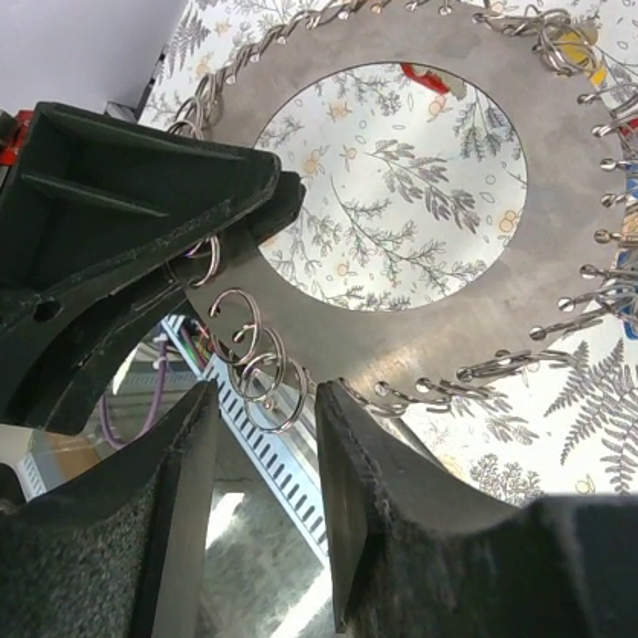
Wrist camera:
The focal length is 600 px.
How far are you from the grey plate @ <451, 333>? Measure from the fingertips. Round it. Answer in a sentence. The gap between the jaw tips and the grey plate @ <451, 333> is about 5 cm.
